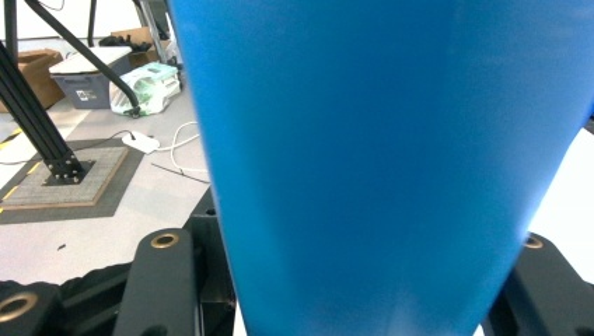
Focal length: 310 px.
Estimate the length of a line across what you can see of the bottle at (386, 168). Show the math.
Real span ~ 5.6 cm
Endpoints: (209, 168), (558, 168)
Span in the image = 558 - 209 = 349 px
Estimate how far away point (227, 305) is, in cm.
8.7
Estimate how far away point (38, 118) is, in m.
1.352
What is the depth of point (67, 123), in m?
2.080
